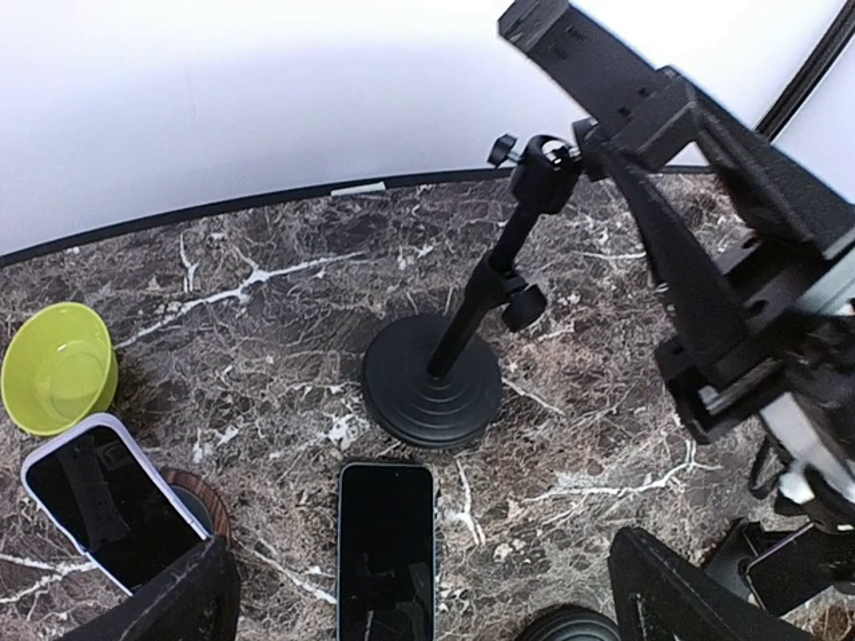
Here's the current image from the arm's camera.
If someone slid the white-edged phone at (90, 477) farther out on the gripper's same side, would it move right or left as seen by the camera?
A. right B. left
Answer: B.
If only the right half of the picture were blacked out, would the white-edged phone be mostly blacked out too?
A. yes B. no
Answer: B.
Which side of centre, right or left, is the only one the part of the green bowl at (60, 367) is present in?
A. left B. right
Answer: A.
